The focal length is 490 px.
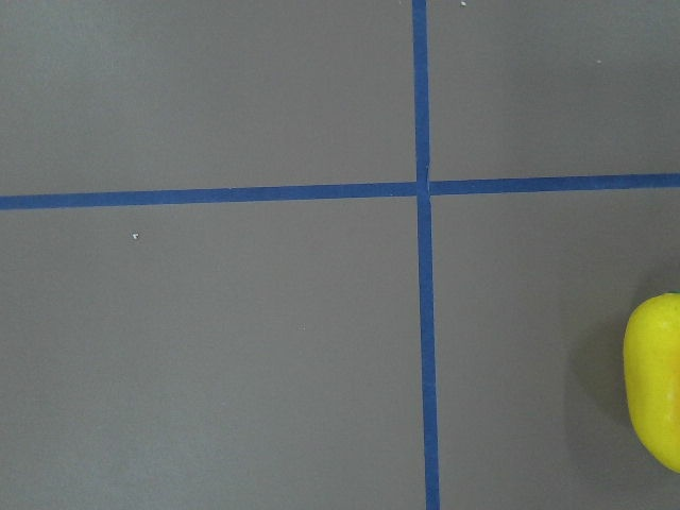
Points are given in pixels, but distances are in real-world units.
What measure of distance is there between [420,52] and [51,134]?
0.275 metres

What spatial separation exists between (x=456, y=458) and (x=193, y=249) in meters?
0.245

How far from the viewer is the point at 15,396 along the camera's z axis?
37.4 centimetres

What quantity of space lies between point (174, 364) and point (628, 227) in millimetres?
341

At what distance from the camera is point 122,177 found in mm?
362

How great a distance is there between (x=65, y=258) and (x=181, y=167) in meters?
0.111

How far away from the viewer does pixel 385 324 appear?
1.172 feet

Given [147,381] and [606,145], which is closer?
[606,145]

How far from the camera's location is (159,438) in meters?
0.370

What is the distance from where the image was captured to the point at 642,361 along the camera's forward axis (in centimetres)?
31.5

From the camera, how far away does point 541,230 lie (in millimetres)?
348

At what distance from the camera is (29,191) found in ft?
1.201

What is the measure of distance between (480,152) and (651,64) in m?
0.131

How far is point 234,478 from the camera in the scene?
368mm

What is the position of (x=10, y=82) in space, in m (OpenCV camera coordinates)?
(-0.244, -0.130, 0.363)

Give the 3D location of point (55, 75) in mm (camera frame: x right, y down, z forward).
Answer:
(-209, -133, 361)

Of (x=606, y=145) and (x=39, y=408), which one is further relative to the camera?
(x=39, y=408)

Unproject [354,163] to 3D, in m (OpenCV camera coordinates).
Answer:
(0.010, -0.067, 0.352)

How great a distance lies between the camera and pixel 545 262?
0.349m

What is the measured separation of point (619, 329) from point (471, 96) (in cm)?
19.6
